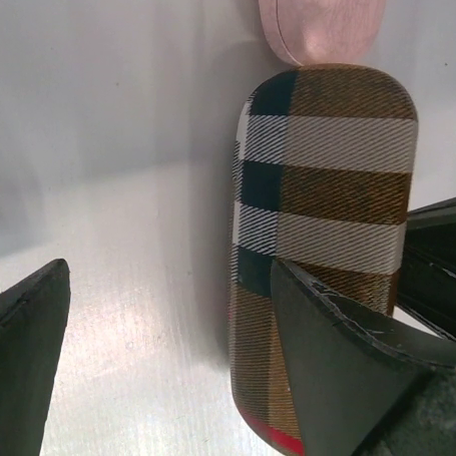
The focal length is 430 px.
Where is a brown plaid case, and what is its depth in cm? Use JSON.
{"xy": [327, 129], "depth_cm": 13.8}
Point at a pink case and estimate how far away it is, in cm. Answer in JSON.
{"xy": [321, 9], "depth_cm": 16.1}
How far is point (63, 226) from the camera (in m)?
0.16
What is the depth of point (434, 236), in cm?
17.6
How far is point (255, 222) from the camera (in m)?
0.16
